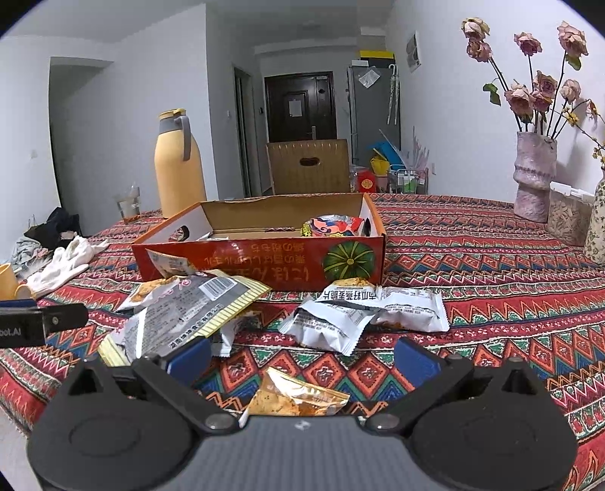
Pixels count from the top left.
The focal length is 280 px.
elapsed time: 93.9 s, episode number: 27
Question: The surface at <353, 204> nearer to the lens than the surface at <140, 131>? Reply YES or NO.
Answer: YES

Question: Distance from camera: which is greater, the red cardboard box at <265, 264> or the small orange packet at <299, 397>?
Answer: red cardboard box

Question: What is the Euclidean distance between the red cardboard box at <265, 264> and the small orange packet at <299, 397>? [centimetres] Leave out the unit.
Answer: 17.5

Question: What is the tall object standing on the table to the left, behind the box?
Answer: It is a light orange jug or thermos with a grey handle.

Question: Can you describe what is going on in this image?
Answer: A black gripper with blue pads is in front of a table with a colourful patterned cloth, where several snack packets lie around an open red cardboard box in a white-walled room.

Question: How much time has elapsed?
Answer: 93.9 s

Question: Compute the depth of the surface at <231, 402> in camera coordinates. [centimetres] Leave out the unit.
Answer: 18.9

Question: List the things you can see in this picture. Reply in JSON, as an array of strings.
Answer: ["open red cardboard box", "snack packets", "patterned tablecloth", "orange jug", "vase of pink flowers", "dark door", "grey fridge-like cabinet", "white cloth or glove", "dark clothing", "clear cup", "black gripper with blue pads"]

